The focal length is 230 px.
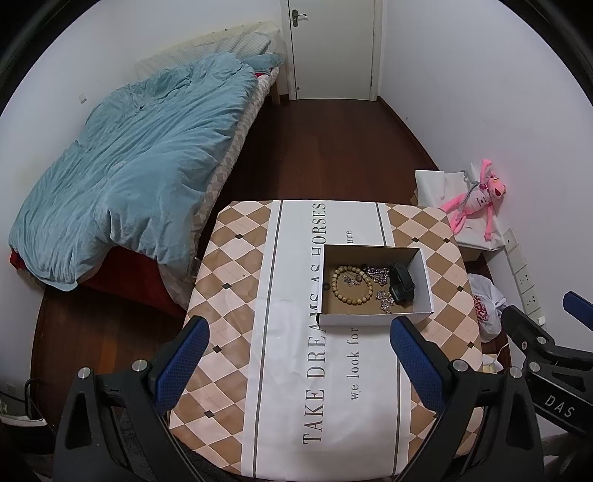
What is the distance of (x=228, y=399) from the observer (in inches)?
11.83

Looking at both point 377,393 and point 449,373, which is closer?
point 449,373

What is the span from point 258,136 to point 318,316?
1.633 metres

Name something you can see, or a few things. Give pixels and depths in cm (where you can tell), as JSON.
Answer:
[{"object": "pink plush toy", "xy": [478, 200], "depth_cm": 70.3}, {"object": "open white cardboard box", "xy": [374, 319], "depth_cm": 31.8}, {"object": "blue duvet", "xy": [129, 167], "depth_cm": 39.8}, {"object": "wooden bead bracelet", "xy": [352, 284]}, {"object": "black watch", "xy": [401, 282], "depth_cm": 34.9}]

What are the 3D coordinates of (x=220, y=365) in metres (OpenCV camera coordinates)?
(-0.131, 0.189, 0.333)

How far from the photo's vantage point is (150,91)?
1169 mm

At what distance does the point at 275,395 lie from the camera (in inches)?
12.00

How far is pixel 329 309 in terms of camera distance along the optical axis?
380 mm

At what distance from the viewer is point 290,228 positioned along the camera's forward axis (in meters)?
0.483

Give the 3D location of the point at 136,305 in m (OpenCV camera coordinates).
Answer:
(-0.767, 0.251, 0.855)

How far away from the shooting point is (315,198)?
116.0cm

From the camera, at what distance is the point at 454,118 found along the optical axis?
33.28 inches

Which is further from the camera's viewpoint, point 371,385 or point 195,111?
point 195,111

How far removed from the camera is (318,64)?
1.657 meters

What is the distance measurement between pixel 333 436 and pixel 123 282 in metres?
0.680

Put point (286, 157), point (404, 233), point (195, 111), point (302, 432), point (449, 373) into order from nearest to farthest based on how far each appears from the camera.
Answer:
point (449, 373) → point (302, 432) → point (404, 233) → point (195, 111) → point (286, 157)

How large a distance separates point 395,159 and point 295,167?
679 mm

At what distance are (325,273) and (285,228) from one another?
136mm
